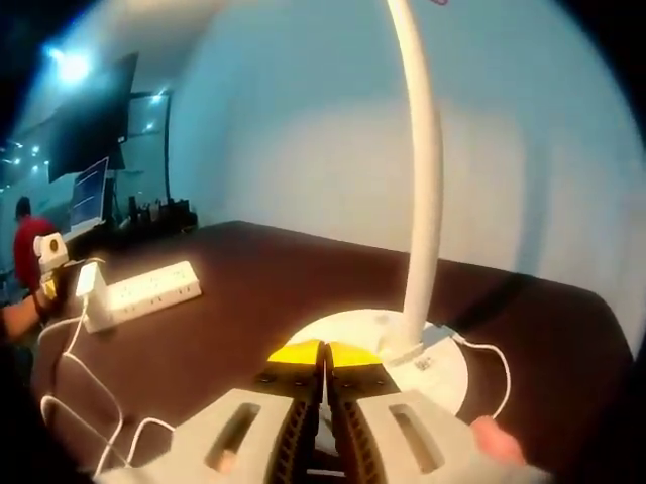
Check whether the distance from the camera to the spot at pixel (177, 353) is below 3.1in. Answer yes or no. no
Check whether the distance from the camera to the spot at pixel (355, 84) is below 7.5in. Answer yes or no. no
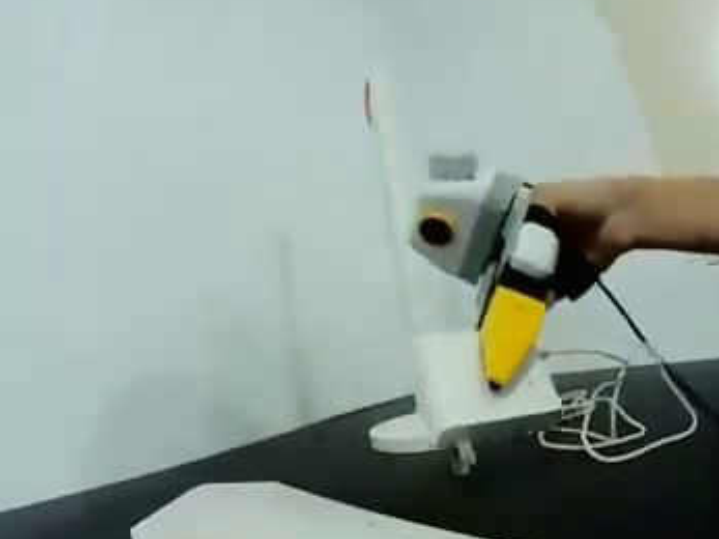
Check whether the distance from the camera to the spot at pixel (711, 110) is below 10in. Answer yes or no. no
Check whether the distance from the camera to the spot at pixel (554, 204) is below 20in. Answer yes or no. yes
